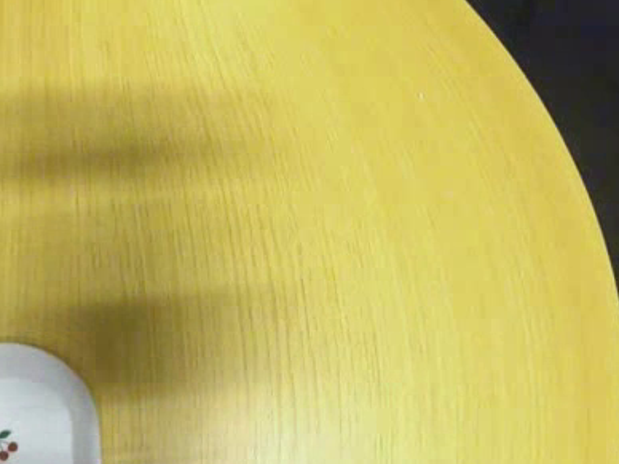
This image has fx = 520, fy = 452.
nearer of the point at (425, 39) and the point at (303, 104) - the point at (303, 104)
range to the point at (123, 346) - 7.0 inches
Euclidean distance the point at (123, 346) to the point at (468, 259) - 6.5 inches
depth of the point at (109, 43) - 9.3 inches
the point at (303, 104) ↔ the point at (425, 39) distance - 4.9 inches
